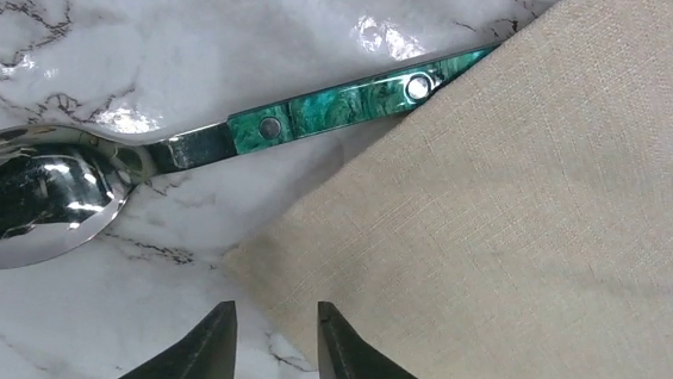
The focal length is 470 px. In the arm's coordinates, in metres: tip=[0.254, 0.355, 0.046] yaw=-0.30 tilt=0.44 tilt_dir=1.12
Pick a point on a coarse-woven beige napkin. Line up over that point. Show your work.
Coarse-woven beige napkin: pixel (491, 243)
Where the gripper would land: (273, 270)
Gap right in the picture: about 0.084 m
Gap up in the picture: about 0.007 m
Picture right, in the arm's axes = (cos(yaw), sin(yaw)) = (cos(-0.30), sin(-0.30)) = (0.955, -0.296)
Picture up, in the arm's axes = (-sin(yaw), cos(yaw)) = (0.296, 0.955)
Move = gap right * picture right + gap up * picture up = 0.084 * (0.955, -0.296) + 0.007 * (0.296, 0.955) = (0.082, -0.018) m
Target = tip + move = (0.254, 0.355) + (0.082, -0.018) = (0.336, 0.337) m
Length of the move = sqrt(0.082^2 + (-0.018)^2) = 0.084 m
Lined up before moving (within 0.02 m)? 0.084 >= 0.02, so no
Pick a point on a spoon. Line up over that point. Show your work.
Spoon: pixel (23, 194)
Where the gripper would land: (273, 270)
Gap right in the picture: about -0.070 m
Gap up in the picture: about 0.041 m
Picture right, in the arm's axes = (cos(yaw), sin(yaw)) = (cos(-0.30), sin(-0.30)) = (0.955, -0.296)
Picture up, in the arm's axes = (-sin(yaw), cos(yaw)) = (0.296, 0.955)
Move = gap right * picture right + gap up * picture up = -0.070 * (0.955, -0.296) + 0.041 * (0.296, 0.955) = (-0.055, 0.060) m
Target = tip + move = (0.254, 0.355) + (-0.055, 0.060) = (0.199, 0.415) m
Length of the move = sqrt((-0.055)^2 + 0.060^2) = 0.081 m
Lined up before moving (within 0.02 m)? 0.081 >= 0.02, so no
